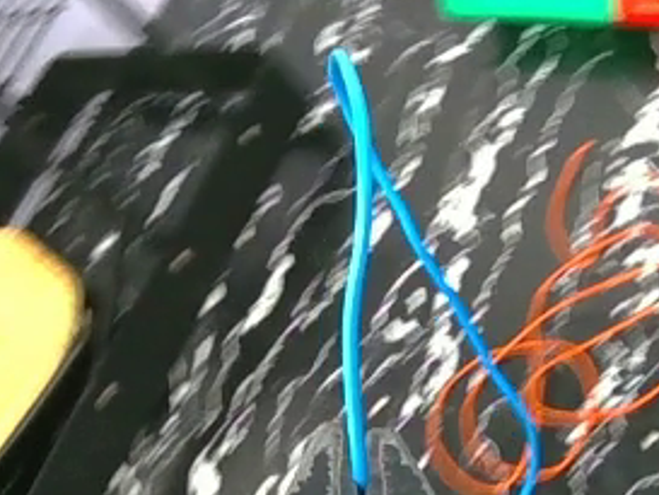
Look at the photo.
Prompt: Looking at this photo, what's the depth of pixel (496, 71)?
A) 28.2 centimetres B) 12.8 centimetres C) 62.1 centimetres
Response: C

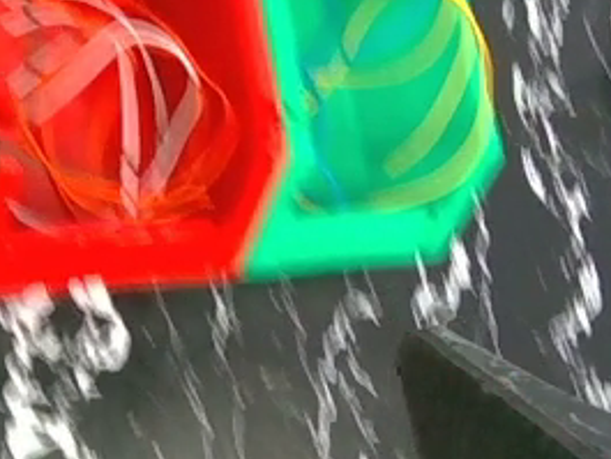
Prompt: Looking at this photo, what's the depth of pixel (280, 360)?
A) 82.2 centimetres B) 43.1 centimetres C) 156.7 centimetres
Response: B

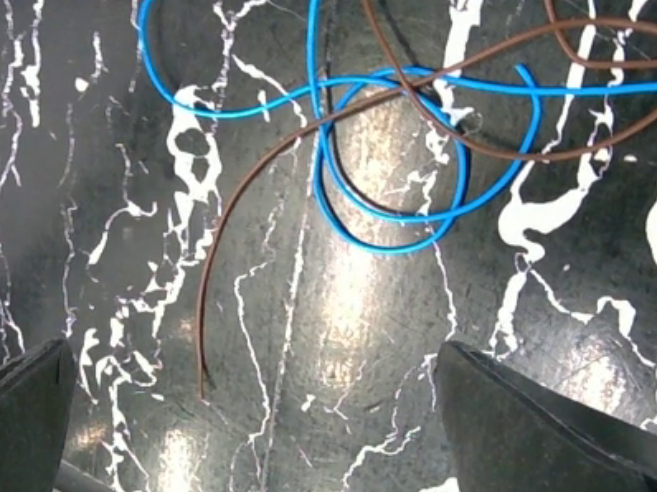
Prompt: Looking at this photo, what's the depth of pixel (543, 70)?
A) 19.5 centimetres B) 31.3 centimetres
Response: A

